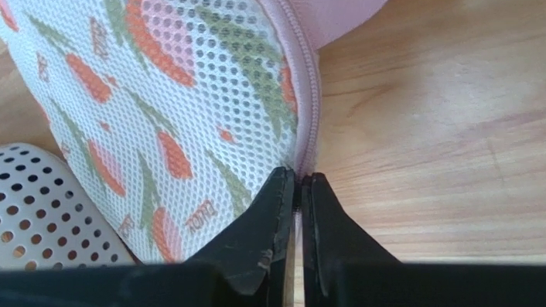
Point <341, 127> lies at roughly 8.2 inches from the camera.
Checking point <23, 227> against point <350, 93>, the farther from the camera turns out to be point <23, 227>.
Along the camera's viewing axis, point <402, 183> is 8.1 inches out.
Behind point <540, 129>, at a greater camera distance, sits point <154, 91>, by 1.3 inches.
